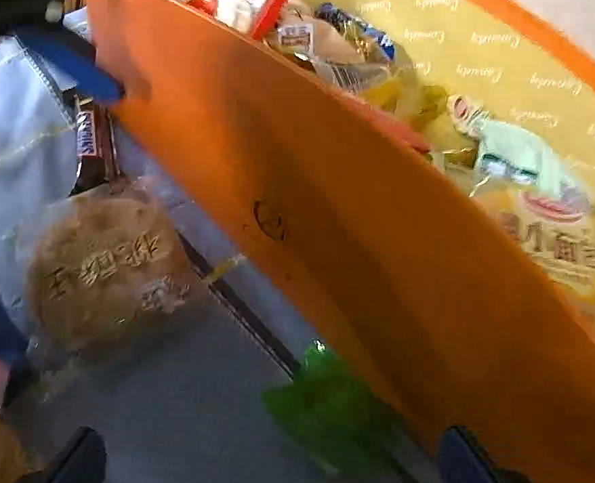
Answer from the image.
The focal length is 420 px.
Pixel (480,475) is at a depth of 7.7 cm.
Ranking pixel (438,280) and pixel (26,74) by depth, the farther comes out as pixel (26,74).
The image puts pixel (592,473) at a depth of 7.9 cm.
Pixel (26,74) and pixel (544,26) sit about 38.0 cm from each other.
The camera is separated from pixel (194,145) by 17.2 cm.
